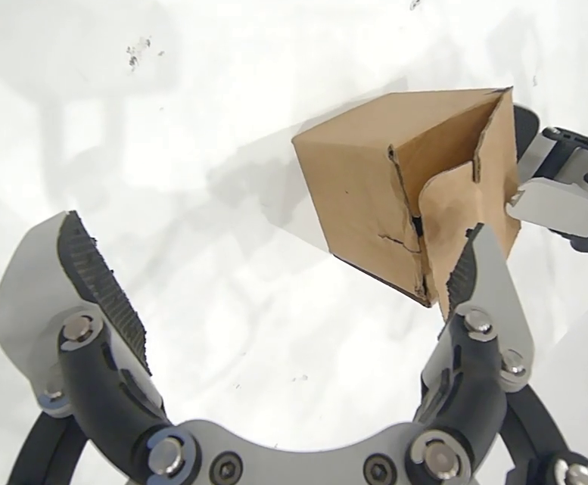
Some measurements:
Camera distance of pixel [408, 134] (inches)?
I'd say 5.7 inches.
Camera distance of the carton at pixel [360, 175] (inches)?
I'd say 6.4 inches.
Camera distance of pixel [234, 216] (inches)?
I'd say 7.9 inches.
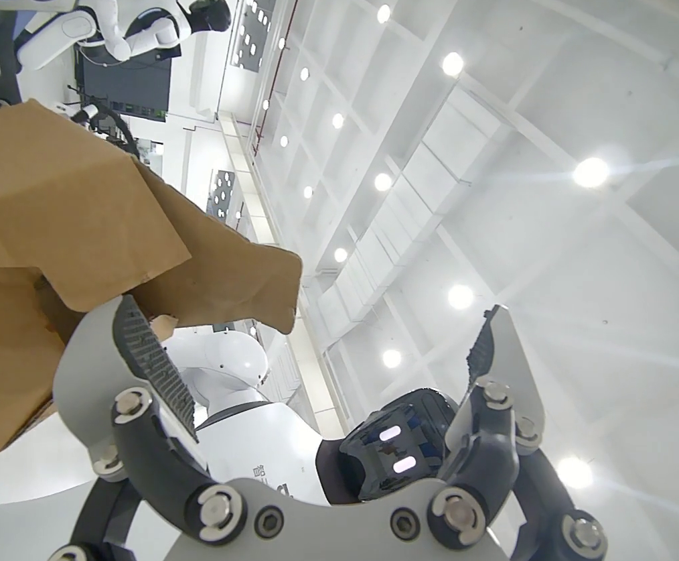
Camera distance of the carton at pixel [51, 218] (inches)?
I'd say 3.3 inches.
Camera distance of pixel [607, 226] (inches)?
I'd say 124.5 inches.
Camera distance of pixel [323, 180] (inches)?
I'd say 229.3 inches.
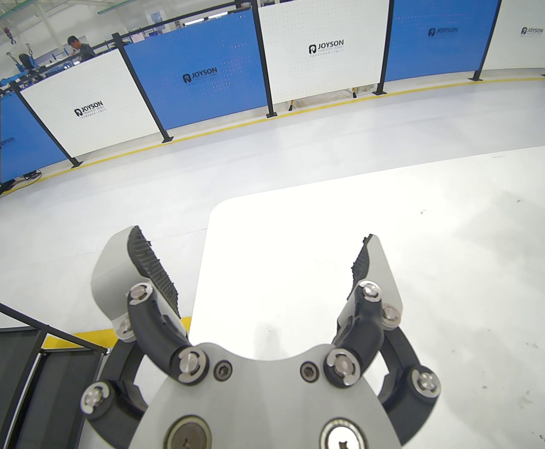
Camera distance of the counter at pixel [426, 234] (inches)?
I'd say 12.1 inches.
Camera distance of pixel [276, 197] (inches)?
I'd say 16.7 inches.
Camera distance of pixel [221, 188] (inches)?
I'd say 67.2 inches.
